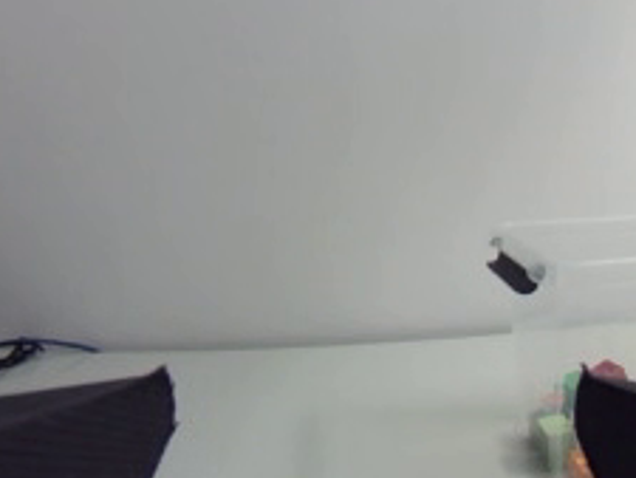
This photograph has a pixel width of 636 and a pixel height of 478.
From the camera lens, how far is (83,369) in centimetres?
75.0

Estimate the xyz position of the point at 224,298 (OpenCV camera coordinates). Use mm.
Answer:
(-120, 76, 815)

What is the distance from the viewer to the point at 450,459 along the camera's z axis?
488 millimetres

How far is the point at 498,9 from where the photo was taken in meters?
0.745

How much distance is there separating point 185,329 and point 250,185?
20.8cm

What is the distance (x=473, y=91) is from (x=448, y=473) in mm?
480

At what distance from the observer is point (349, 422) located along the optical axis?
0.576 metres

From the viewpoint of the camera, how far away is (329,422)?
57.9cm

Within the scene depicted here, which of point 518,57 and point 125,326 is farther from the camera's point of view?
point 125,326

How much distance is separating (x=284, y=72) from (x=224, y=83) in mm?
75

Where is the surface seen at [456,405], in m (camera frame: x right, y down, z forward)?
(0.132, 0.162, 0.594)

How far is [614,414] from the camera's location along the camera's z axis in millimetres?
88

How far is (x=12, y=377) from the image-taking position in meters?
0.724

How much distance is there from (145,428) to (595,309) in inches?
13.56

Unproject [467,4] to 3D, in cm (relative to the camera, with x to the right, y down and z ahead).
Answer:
(18.4, -29.3, 74.6)

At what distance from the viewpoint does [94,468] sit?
0.259 feet

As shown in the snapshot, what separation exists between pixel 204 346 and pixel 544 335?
0.522 meters

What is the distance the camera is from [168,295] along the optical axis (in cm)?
81.7

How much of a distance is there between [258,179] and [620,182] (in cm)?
47.1
